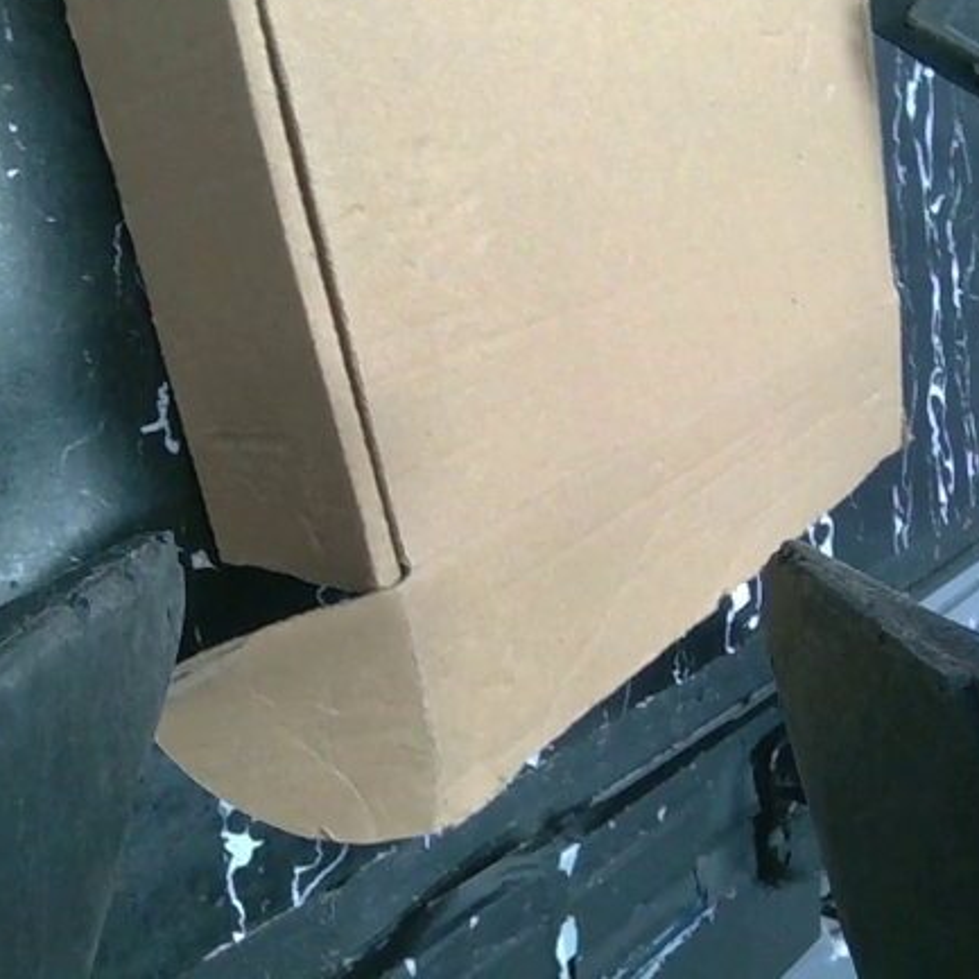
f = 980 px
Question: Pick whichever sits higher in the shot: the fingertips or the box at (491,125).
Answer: The box at (491,125)

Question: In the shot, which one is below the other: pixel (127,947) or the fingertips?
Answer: Pixel (127,947)

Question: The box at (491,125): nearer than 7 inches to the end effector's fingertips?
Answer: Yep

